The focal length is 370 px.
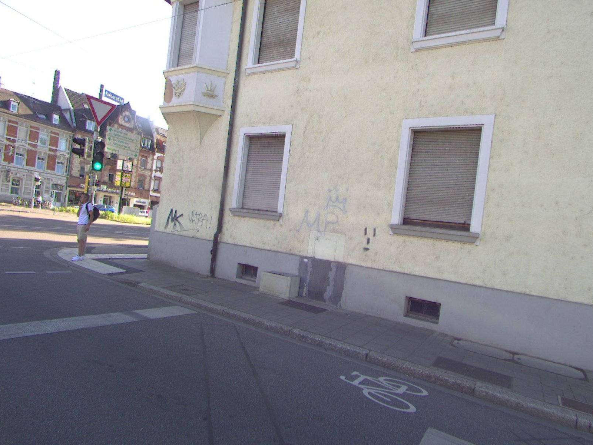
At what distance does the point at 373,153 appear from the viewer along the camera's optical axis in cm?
710

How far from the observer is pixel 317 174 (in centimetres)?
772

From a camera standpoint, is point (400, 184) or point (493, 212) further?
point (400, 184)

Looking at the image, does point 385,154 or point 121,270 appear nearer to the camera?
point 385,154

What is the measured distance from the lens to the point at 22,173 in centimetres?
5044

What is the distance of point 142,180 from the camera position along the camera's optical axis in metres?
65.9

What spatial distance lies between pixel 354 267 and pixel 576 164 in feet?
12.6

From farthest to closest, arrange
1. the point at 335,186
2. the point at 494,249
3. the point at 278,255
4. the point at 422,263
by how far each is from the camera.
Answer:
the point at 278,255 > the point at 335,186 > the point at 422,263 > the point at 494,249

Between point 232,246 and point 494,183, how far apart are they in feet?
18.6

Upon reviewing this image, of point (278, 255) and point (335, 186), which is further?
point (278, 255)

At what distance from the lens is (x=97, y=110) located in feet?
33.5

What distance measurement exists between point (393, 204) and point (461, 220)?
122 centimetres

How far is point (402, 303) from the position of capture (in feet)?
21.4

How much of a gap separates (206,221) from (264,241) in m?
1.93

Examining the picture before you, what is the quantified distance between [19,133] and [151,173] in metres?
20.5

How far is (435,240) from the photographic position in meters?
6.38

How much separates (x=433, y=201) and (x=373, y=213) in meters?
1.10

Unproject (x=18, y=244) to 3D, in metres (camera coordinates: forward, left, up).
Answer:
(11.25, 8.44, -0.65)

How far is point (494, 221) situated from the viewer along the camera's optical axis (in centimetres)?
591

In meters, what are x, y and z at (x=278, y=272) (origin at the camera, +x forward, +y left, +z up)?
(7.91, 0.39, -1.05)

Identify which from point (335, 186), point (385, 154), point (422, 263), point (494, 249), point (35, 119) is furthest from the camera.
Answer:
point (35, 119)

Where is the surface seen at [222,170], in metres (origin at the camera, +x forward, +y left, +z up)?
(9.26, 1.86, 1.26)

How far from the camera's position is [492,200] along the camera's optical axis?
5964 millimetres
